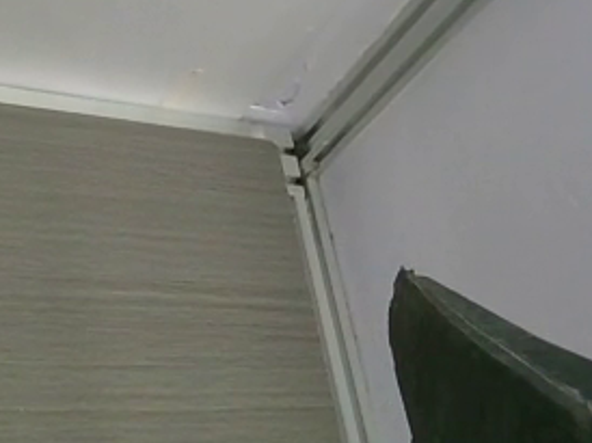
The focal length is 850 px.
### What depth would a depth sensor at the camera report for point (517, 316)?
56.6 cm

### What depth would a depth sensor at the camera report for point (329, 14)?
63.1 cm

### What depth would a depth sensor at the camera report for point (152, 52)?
62.4 cm

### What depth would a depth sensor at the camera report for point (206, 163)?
65.7 cm

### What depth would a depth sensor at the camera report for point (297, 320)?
62.5 cm

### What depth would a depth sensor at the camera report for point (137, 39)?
60.8 cm

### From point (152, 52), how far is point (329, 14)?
13.4 cm

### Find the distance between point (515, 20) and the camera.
58.5 cm

